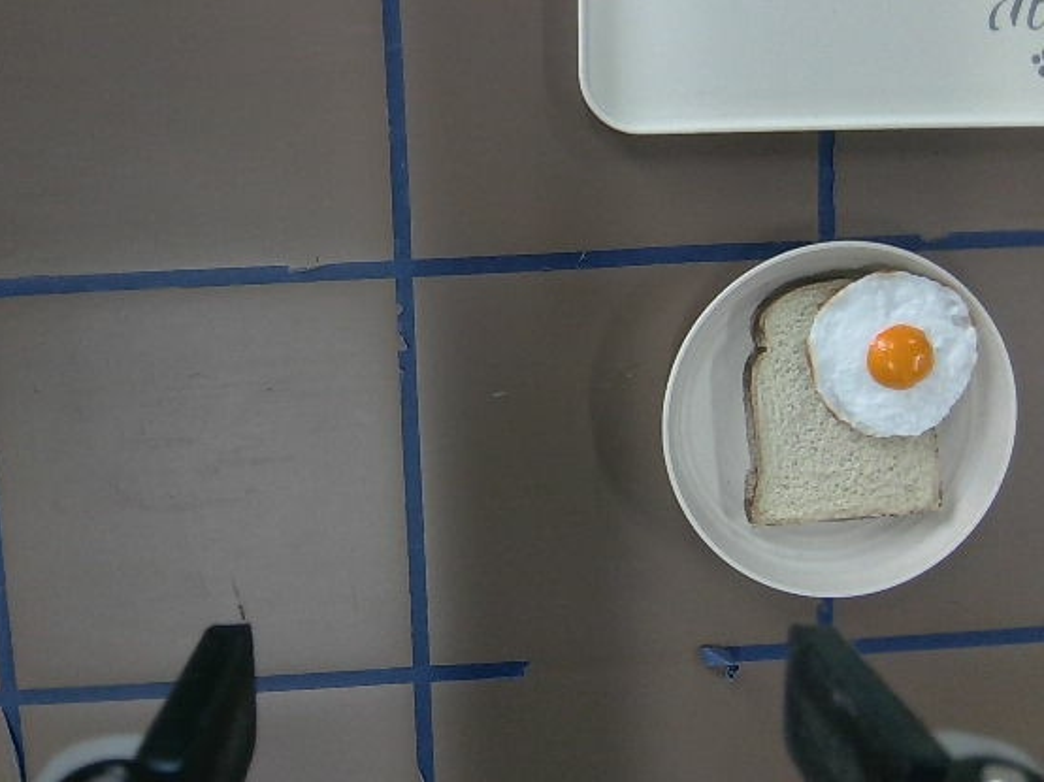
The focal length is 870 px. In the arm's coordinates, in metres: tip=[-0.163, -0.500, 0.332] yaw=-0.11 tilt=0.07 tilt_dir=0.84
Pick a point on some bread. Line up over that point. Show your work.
Bread: at (815, 470)
Spot straight below the gripper: (449, 400)
Offset right in the picture ≈ 0.203 m
Offset up in the picture ≈ -0.041 m
Picture right, in the arm's axes = (cos(yaw), sin(yaw)) = (cos(-0.11), sin(-0.11)) = (0.994, -0.110)
Picture up, in the arm's axes = (-sin(yaw), cos(yaw)) = (0.110, 0.994)
Move = offset right * picture right + offset up * picture up = 0.203 * (0.994, -0.110) + (-0.041) * (0.110, 0.994) = (0.197, -0.063) m
Goal = tip + move = (-0.163, -0.500) + (0.197, -0.063) = (0.034, -0.563) m
Distance to move = sqrt(0.197^2 + (-0.063)^2) = 0.207 m
Lined up to begin with (within 0.02 m)? 0.207 >= 0.02, so no
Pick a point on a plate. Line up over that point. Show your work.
Plate: at (869, 554)
Spot straight below the gripper: (449, 400)
Offset right in the picture ≈ 0.240 m
Offset up in the picture ≈ -0.093 m
Picture right, in the arm's axes = (cos(yaw), sin(yaw)) = (cos(-0.11), sin(-0.11)) = (0.994, -0.110)
Picture up, in the arm's axes = (-sin(yaw), cos(yaw)) = (0.110, 0.994)
Move = offset right * picture right + offset up * picture up = 0.240 * (0.994, -0.110) + (-0.093) * (0.110, 0.994) = (0.228, -0.119) m
Goal = tip + move = (-0.163, -0.500) + (0.228, -0.119) = (0.065, -0.619) m
Distance to move = sqrt(0.228^2 + (-0.119)^2) = 0.257 m
Lined up to begin with (within 0.02 m)? 0.257 >= 0.02, so no
